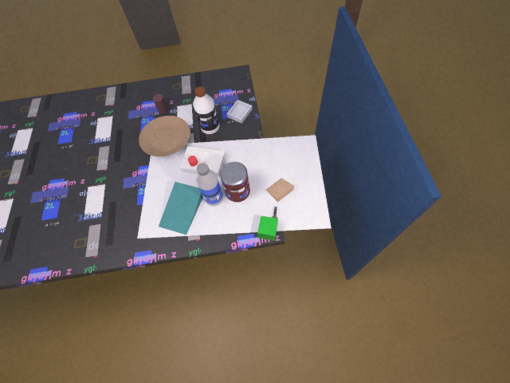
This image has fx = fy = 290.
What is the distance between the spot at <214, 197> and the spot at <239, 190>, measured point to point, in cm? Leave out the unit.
7.5

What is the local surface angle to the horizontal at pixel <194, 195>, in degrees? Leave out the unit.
13

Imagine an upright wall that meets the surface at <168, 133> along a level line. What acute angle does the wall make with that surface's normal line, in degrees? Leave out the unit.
0

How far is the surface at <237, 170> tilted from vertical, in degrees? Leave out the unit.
90

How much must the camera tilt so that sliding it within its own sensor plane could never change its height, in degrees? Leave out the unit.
28

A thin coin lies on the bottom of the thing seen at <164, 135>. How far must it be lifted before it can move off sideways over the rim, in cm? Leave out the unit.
1.6

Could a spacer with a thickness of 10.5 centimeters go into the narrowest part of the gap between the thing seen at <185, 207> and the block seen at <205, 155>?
No

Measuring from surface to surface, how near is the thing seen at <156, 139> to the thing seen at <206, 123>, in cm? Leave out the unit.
3.5

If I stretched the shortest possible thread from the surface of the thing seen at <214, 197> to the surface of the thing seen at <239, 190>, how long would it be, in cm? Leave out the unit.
0.8

